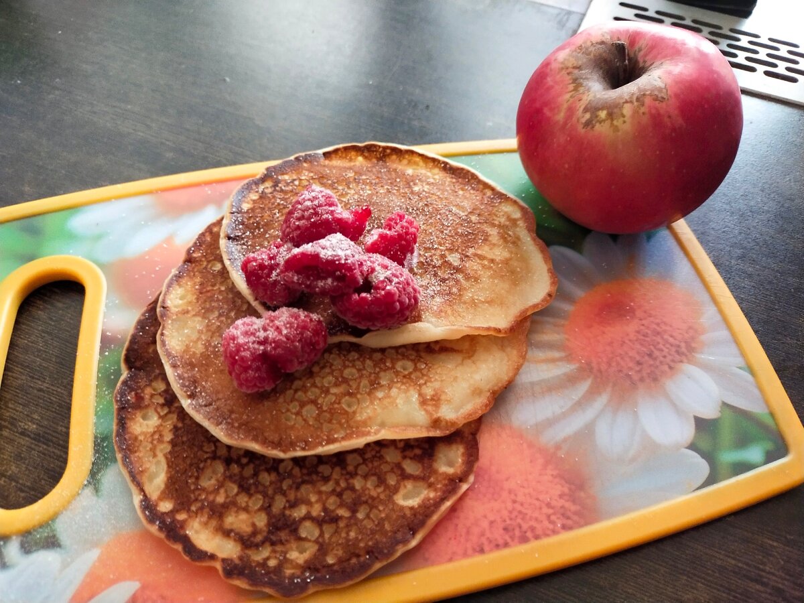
**distance camera the red apple near x=630, y=125
Answer in mm.**
293 millimeters

**Between pixel x=494, y=271 and the raspberry near x=272, y=346, what's closest to the camera?**
the raspberry near x=272, y=346

**What's the straight distance from the red apple near x=630, y=125 over to the pancake near x=328, y=384? Answer in mm.**
134 millimeters

**What depth does the camera see the pancake near x=328, y=384 at? Answer in mm.**
283 millimeters

**Depth ordering question: pixel x=234, y=411 in front of pixel x=723, y=210 relative to the camera?**
yes

**From where this photo was taken, how far away is pixel x=107, y=518? Answer in mm.**
279 millimeters

